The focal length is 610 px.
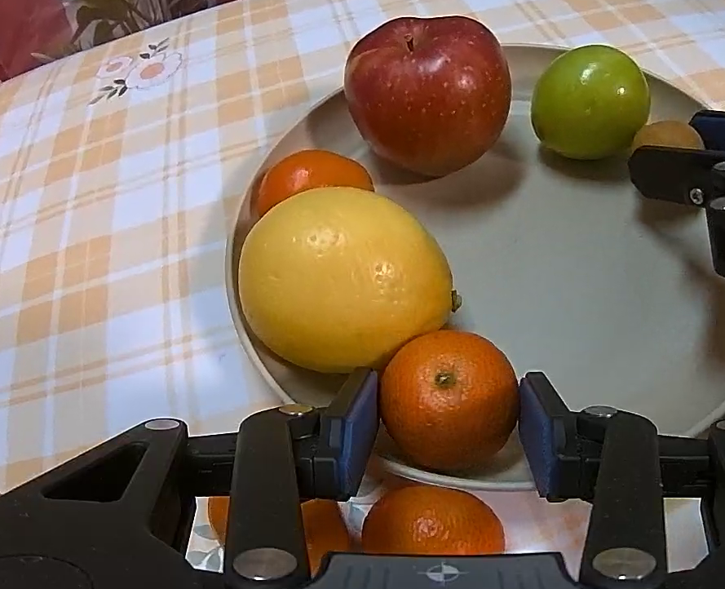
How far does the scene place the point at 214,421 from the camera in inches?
7.83

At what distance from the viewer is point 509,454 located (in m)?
0.150

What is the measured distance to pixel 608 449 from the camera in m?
0.088

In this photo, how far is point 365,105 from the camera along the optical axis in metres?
0.210

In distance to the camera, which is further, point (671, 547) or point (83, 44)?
point (83, 44)

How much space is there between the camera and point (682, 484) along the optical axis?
90 millimetres

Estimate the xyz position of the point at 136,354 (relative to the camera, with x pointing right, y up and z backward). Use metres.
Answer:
(-0.086, -0.024, -0.220)

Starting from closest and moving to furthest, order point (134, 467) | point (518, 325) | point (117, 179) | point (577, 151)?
point (134, 467) → point (518, 325) → point (577, 151) → point (117, 179)

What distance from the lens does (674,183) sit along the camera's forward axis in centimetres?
17.3

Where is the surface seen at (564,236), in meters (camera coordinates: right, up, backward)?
(0.073, 0.021, -0.213)

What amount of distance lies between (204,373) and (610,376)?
137 millimetres

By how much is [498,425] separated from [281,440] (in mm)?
63

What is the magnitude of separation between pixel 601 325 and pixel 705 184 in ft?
0.189

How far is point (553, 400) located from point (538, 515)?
0.057m

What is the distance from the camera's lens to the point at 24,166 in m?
0.310

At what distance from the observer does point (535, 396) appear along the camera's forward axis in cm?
12.9

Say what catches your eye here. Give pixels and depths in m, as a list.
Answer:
- big yellow lemon [342, 280]: 0.161 m
- small round orange mandarin [449, 396]: 0.140 m
- checked orange-and-white tablecloth [50, 193]: 0.289 m

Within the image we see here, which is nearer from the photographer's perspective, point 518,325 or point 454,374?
point 454,374
